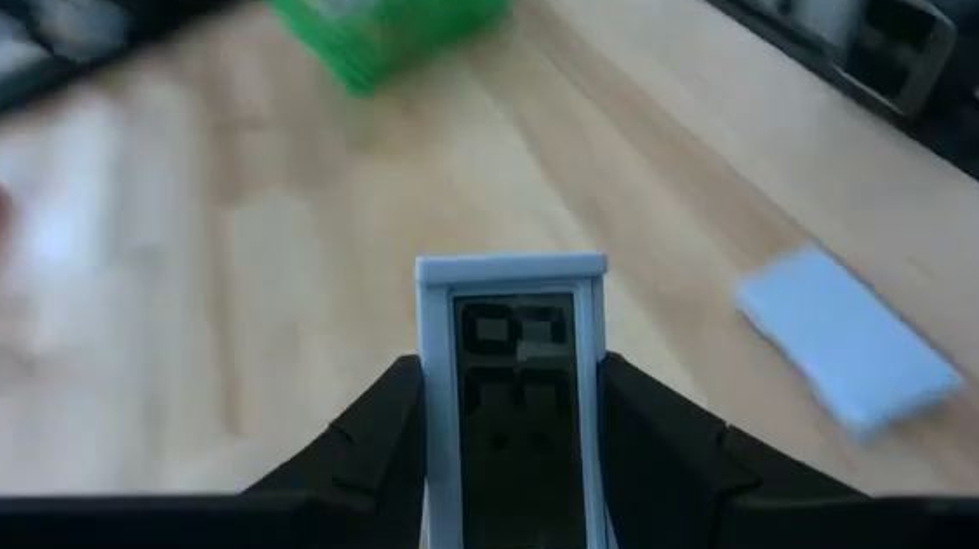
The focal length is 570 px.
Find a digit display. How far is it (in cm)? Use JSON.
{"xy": [513, 327], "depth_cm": 9.6}
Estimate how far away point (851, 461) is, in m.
0.176
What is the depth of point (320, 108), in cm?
37.5
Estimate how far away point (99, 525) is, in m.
0.035
